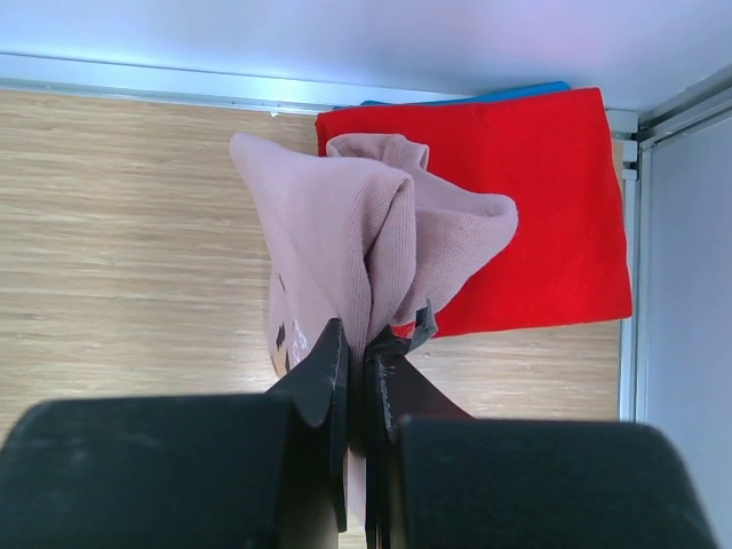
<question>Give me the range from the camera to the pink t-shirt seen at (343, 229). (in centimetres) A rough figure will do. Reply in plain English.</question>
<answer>The pink t-shirt seen at (343, 229) lies at roughly 13 centimetres from the camera.</answer>
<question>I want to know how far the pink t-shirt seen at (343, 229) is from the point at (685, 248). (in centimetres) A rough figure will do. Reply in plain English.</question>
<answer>Going straight from the pink t-shirt seen at (343, 229) to the point at (685, 248) covers 42 centimetres.</answer>
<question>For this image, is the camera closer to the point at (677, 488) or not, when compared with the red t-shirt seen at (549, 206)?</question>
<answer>Yes</answer>
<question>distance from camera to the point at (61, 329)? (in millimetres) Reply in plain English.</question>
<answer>In this image, the depth of the point at (61, 329) is roughly 376 millimetres.</answer>
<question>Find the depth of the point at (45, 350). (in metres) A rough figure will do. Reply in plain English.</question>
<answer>From where the picture was taken, the point at (45, 350) is about 0.37 metres away.</answer>
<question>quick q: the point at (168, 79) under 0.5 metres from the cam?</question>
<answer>Yes</answer>
